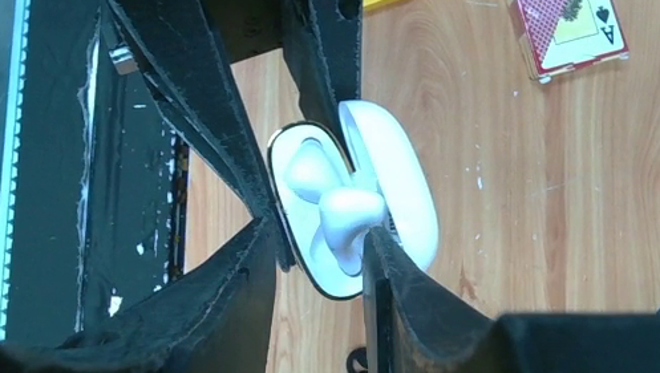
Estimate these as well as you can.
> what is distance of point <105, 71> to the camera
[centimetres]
About 42.2 cm.
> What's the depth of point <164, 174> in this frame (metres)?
It's roughly 0.420 m from the lens.
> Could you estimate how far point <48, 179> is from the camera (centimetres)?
Roughly 42.0 cm.
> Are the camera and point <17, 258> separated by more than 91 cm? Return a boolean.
False
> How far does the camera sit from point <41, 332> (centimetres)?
It's 41.6 cm away.
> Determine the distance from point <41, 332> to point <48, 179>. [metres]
Straight line: 0.110 m.
